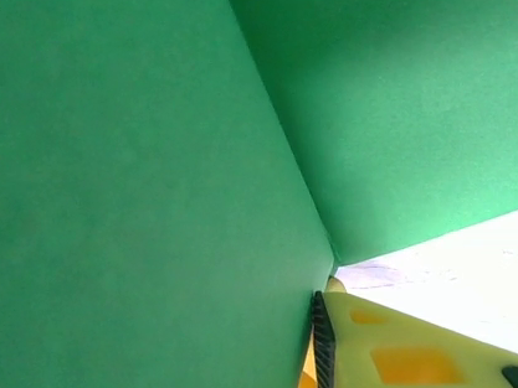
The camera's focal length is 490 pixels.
(1) how far left-right is the green sheet located at <456, 0> relative to the hand
a. 29 mm to the left
b. 29 mm to the right
Solution: b
(2) How far must the jaws travel forward to reach the level of the green sheet located at <456, 0>?
a. 18 mm
b. 152 mm
c. 37 mm
d. 75 mm
Solution: a
